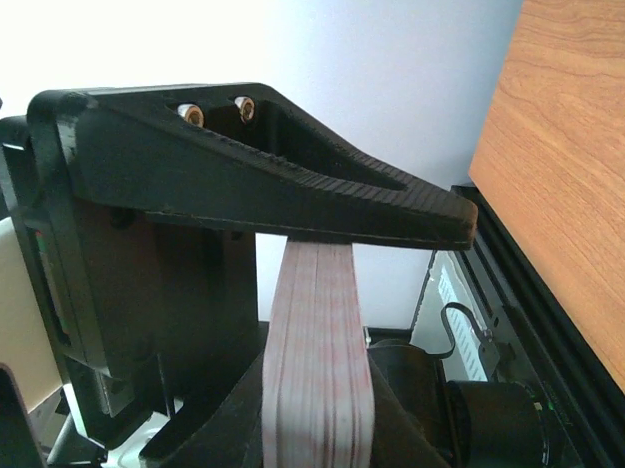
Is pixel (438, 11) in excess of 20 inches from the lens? no
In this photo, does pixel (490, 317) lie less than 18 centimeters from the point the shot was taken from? no
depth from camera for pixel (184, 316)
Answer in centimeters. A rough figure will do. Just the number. 12
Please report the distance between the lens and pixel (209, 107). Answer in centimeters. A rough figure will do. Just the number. 10
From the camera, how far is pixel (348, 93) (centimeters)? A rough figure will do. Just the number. 46
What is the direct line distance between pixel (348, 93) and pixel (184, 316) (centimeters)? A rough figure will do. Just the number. 40
